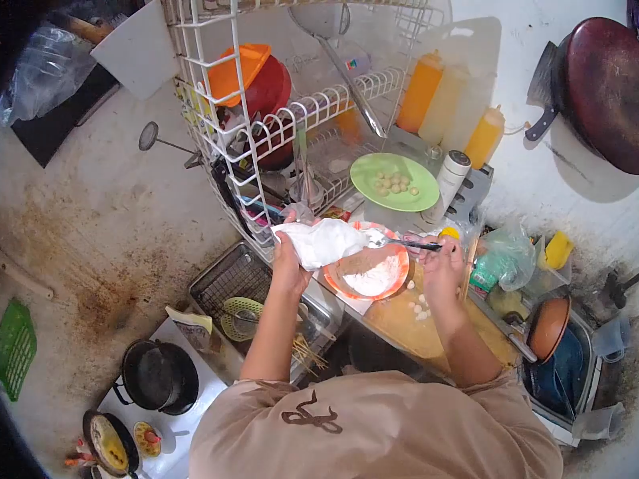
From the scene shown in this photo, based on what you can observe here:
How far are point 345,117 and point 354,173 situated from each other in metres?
0.31

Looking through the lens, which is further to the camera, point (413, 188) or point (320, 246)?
point (413, 188)

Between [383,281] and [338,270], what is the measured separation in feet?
0.34

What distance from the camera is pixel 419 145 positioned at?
1.899 feet

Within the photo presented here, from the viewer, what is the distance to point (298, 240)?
410mm

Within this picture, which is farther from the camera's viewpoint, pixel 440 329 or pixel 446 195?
pixel 446 195

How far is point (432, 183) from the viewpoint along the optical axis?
19.71 inches

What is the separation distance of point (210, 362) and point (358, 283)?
1.686 feet

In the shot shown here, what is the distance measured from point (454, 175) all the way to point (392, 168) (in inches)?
5.88

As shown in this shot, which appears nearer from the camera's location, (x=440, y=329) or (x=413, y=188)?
(x=440, y=329)

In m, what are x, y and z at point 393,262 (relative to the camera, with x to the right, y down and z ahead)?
(0.167, 0.053, 0.539)

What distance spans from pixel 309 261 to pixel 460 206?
0.48 metres

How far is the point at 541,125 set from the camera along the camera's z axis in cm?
32.0

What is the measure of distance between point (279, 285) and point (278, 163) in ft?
1.00

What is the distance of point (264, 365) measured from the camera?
36.7 cm

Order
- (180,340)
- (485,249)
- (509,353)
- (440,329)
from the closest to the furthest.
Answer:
(440,329)
(509,353)
(485,249)
(180,340)

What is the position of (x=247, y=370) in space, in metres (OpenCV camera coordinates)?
(-0.131, 0.225, 0.370)

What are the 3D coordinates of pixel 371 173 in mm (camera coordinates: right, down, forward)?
(116, -151, 538)

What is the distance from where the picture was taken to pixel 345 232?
1.362ft

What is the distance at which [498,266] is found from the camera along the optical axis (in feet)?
1.58

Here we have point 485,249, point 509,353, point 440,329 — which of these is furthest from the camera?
point 485,249

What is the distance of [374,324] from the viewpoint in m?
0.48

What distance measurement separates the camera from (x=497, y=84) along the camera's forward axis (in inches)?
13.99
